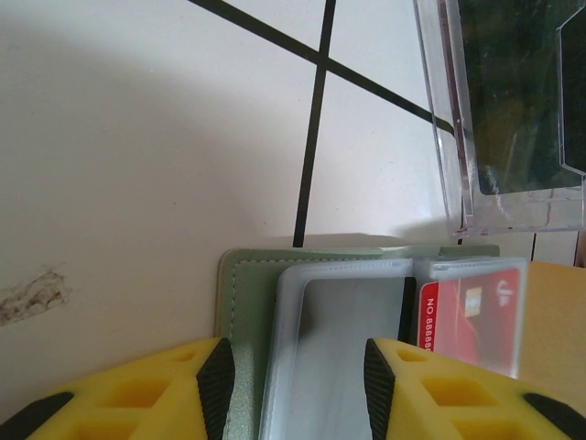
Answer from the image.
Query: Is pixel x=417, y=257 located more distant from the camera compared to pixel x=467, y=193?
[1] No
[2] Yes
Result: 1
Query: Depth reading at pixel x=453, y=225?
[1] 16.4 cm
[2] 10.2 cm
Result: 1
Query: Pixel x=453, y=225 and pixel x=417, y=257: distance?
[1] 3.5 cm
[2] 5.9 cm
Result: 1
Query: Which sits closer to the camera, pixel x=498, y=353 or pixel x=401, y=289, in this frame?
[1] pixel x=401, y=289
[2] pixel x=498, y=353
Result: 1
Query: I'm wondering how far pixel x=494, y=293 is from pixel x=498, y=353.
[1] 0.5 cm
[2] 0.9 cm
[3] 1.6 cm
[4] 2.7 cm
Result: 4
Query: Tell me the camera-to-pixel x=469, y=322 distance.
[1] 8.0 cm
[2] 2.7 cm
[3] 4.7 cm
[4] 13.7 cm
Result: 4
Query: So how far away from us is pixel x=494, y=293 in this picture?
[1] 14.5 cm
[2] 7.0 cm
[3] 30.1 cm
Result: 1
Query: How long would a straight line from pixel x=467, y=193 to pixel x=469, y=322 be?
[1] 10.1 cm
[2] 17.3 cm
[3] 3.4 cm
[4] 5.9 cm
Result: 4
